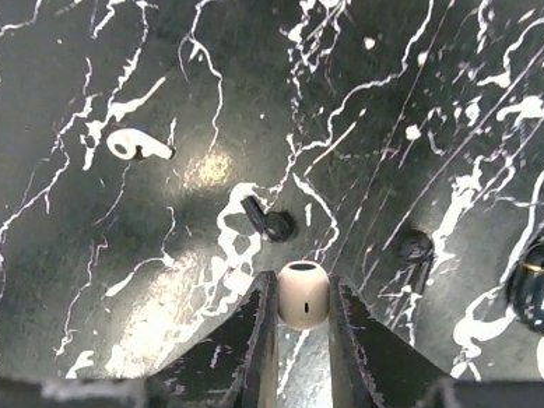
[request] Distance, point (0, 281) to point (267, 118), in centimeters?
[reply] 17.3
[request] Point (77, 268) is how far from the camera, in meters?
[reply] 0.300
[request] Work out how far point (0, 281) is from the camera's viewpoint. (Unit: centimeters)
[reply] 30.9
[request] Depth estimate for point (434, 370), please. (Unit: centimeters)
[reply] 8.2
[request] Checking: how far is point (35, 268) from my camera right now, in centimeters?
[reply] 30.4
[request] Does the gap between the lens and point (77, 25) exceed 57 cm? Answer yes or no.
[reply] no
